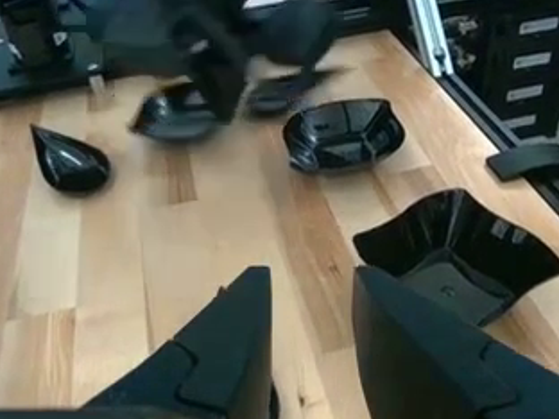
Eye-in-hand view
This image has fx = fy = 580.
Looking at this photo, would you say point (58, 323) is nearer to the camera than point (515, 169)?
Yes

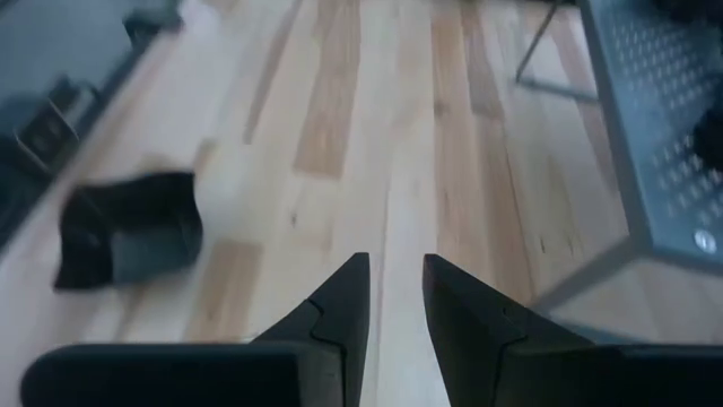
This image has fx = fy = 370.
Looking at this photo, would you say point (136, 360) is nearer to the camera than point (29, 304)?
Yes

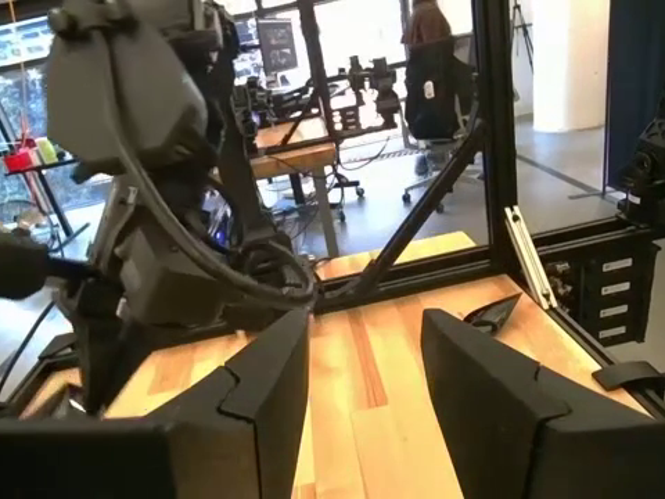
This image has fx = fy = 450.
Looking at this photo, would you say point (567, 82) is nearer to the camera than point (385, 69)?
No

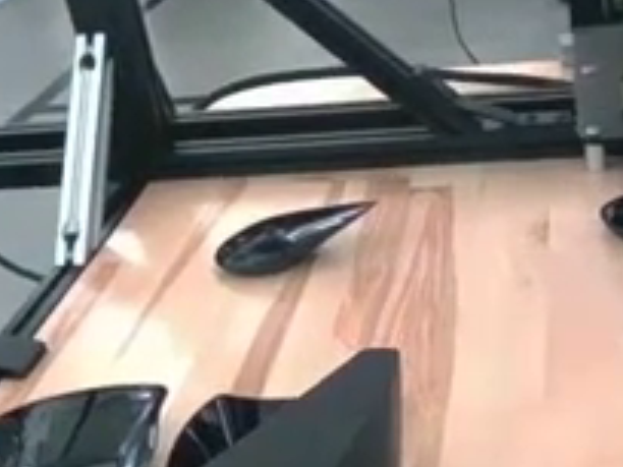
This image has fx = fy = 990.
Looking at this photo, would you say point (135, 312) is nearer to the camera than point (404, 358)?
No

